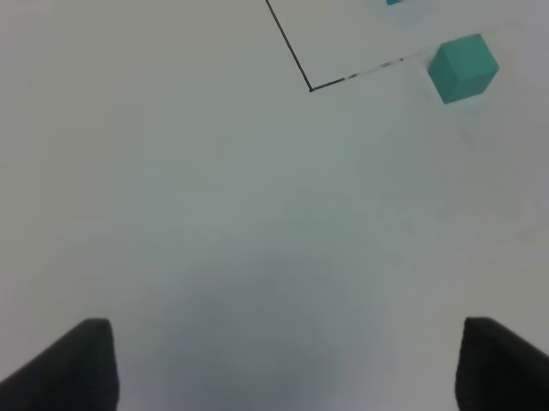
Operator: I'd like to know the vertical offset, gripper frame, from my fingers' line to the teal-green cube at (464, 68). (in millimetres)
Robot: Should be 8 millimeters up.
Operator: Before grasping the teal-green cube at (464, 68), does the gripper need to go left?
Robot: Nope
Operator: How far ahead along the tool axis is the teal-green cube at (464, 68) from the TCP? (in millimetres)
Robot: Still 374 millimeters.
